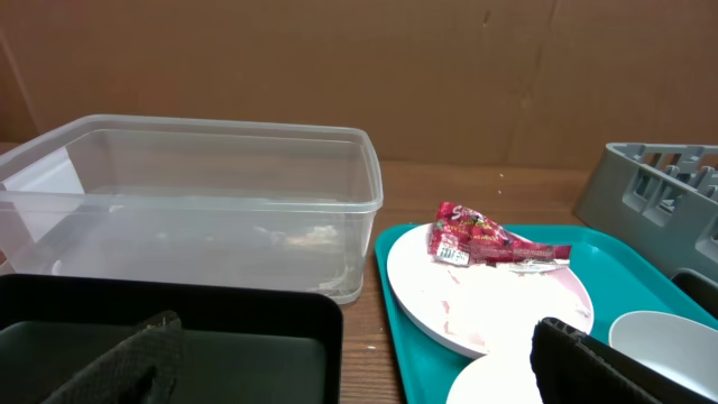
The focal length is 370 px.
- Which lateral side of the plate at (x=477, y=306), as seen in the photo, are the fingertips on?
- left
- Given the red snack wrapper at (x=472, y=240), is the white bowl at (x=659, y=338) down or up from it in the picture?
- down
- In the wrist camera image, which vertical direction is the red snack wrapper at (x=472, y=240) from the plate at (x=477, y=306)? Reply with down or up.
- up
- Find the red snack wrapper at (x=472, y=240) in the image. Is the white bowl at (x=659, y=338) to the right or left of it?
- right
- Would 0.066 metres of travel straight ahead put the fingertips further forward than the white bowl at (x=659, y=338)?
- no
